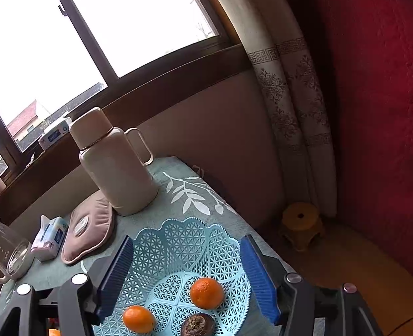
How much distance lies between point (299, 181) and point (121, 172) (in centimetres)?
82.1

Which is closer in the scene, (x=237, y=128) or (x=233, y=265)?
(x=233, y=265)

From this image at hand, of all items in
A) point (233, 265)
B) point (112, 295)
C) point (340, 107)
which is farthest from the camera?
point (340, 107)

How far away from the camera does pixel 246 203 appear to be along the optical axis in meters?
0.985

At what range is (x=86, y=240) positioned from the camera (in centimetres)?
36.5

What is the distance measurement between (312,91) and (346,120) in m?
0.198

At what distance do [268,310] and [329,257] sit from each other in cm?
101.8

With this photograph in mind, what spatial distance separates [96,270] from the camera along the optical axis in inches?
3.09

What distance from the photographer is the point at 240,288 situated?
18.8 centimetres

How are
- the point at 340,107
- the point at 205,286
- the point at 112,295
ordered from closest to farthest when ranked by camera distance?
the point at 112,295 < the point at 205,286 < the point at 340,107

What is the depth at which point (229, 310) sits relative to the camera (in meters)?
0.183

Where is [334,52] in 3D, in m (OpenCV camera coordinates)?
(0.512, -0.462, 0.592)

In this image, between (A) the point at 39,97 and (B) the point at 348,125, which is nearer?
(A) the point at 39,97

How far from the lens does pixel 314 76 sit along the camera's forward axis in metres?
0.668

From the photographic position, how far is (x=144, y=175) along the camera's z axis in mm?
456

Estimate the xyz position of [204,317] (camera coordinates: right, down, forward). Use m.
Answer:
(0.002, 0.157, 0.176)

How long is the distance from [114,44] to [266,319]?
2.994 feet

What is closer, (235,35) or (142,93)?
(142,93)

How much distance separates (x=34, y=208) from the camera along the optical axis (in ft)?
1.794

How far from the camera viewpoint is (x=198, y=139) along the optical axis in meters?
0.776

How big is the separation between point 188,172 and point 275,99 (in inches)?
19.20

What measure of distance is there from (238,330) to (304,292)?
0.113 m

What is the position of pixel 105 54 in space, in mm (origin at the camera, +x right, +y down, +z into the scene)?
(-376, -457, 637)
